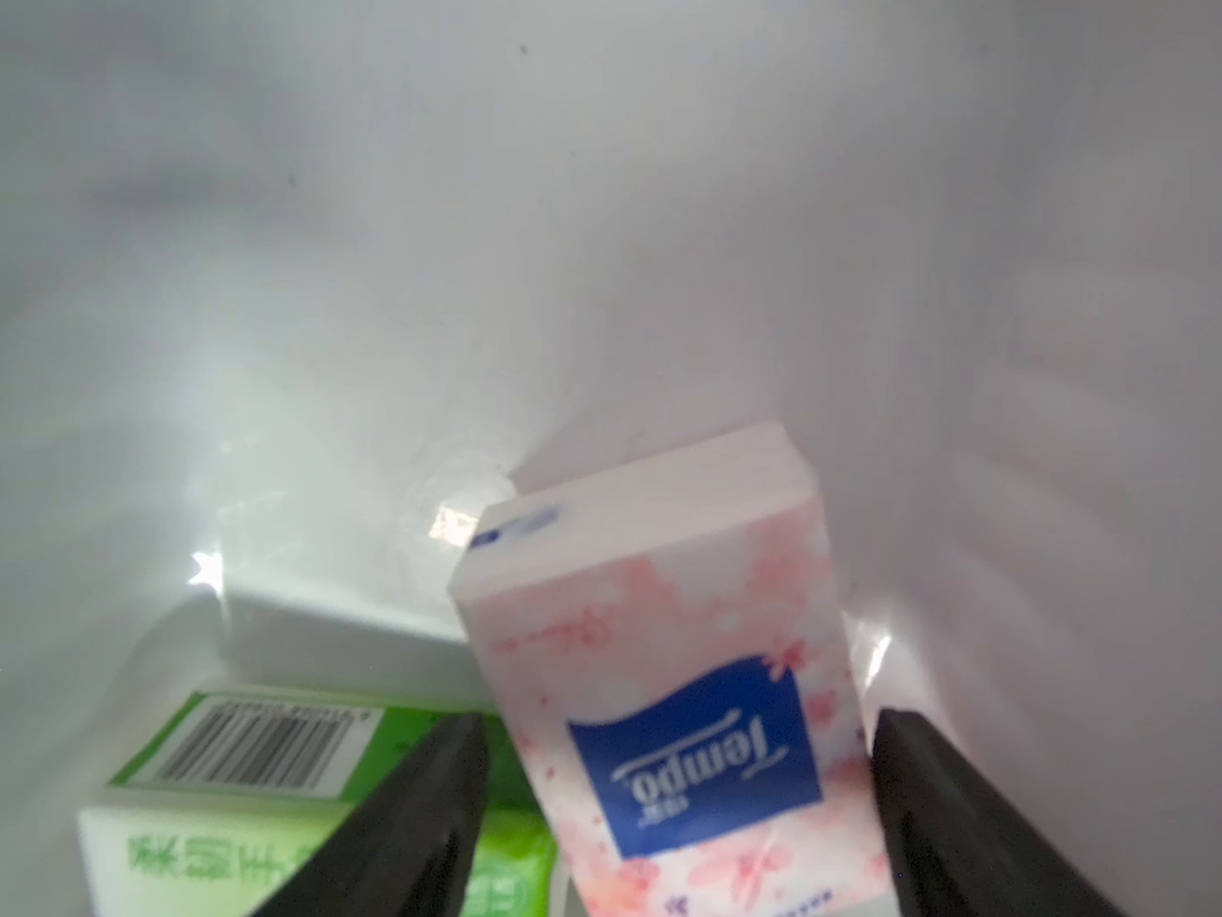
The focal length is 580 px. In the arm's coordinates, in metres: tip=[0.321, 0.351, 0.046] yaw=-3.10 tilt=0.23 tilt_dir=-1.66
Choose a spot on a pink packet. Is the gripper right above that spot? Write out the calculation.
Pink packet: pixel (661, 605)
Spot straight below the gripper: (674, 755)
Error right in the picture: about -0.003 m
Error up in the picture: about 0.029 m
Picture right, in the arm's axes = (cos(yaw), sin(yaw)) = (cos(-3.10), sin(-3.10)) = (-0.999, -0.042)
Picture up, in the arm's axes = (-sin(yaw), cos(yaw)) = (0.042, -0.999)
Move = error right * picture right + error up * picture up = -0.003 * (-0.999, -0.042) + 0.029 * (0.042, -0.999) = (0.004, -0.029) m
Goal = tip + move = (0.321, 0.351) + (0.004, -0.029) = (0.325, 0.322) m
Length of the move = sqrt(0.004^2 + (-0.029)^2) = 0.029 m
Lined up (within 0.02 m)? 0.029 >= 0.02, so no
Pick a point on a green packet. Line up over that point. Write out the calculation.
Green packet: pixel (249, 831)
Spot straight below the gripper: (674, 755)
Error right in the picture: about -0.066 m
Error up in the picture: about -0.008 m
Picture right, in the arm's axes = (cos(yaw), sin(yaw)) = (cos(-3.10), sin(-3.10)) = (-0.999, -0.042)
Picture up, in the arm's axes = (-sin(yaw), cos(yaw)) = (0.042, -0.999)
Move = error right * picture right + error up * picture up = -0.066 * (-0.999, -0.042) + (-0.008) * (0.042, -0.999) = (0.066, 0.011) m
Goal = tip + move = (0.321, 0.351) + (0.066, 0.011) = (0.387, 0.362) m
Length of the move = sqrt(0.066^2 + 0.011^2) = 0.067 m
Lined up already (within 0.02 m)? 0.067 >= 0.02, so no
